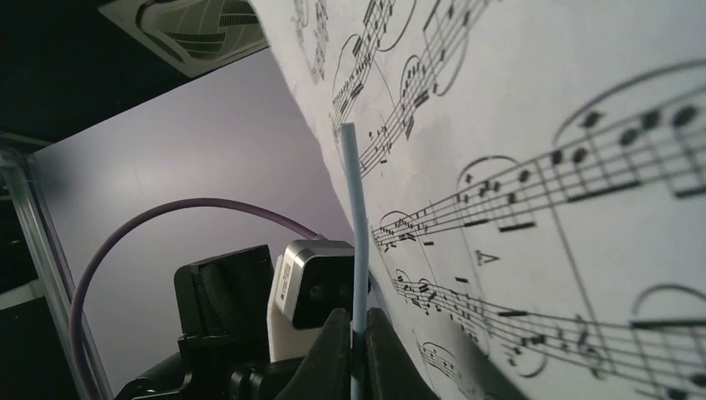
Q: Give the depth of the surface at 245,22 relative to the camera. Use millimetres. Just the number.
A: 2213
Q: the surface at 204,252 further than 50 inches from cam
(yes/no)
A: No
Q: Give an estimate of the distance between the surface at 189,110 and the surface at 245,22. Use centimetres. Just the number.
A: 189.3
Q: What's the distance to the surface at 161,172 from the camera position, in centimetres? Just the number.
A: 63.2
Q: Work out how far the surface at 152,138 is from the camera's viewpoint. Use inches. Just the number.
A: 25.0
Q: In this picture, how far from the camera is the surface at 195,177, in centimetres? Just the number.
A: 62.6
